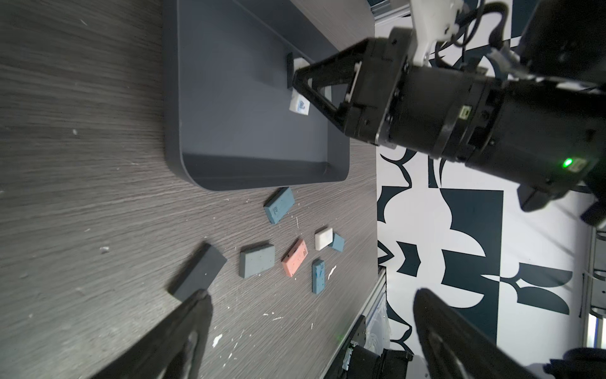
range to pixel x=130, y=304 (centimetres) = 15.2
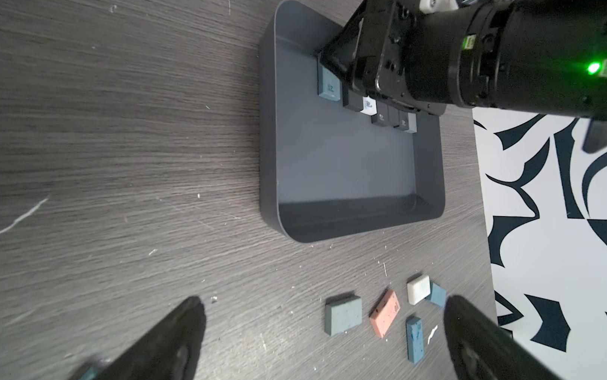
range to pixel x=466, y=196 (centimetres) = 50.2
